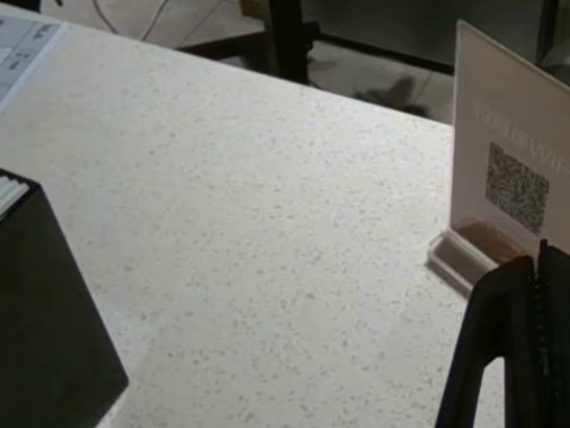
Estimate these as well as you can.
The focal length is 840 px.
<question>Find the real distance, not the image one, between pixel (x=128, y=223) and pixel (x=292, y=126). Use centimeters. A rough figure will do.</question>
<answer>14</answer>
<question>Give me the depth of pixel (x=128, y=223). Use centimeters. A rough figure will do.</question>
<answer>59</answer>
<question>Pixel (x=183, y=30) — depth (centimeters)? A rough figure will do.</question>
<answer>226</answer>
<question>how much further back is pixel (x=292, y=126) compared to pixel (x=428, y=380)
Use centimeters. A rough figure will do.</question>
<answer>16</answer>
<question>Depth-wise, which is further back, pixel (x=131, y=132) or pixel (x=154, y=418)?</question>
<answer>pixel (x=131, y=132)</answer>
